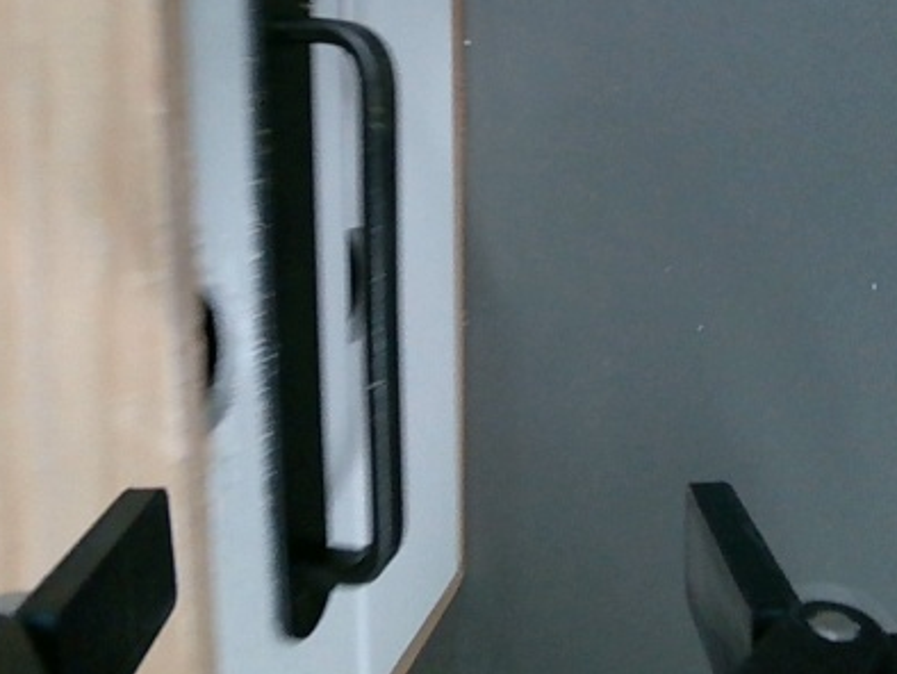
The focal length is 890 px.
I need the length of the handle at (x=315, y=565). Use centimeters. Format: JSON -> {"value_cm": 16.8}
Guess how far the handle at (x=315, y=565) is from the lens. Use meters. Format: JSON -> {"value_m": 0.269}
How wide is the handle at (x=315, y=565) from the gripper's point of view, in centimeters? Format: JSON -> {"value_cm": 3.6}
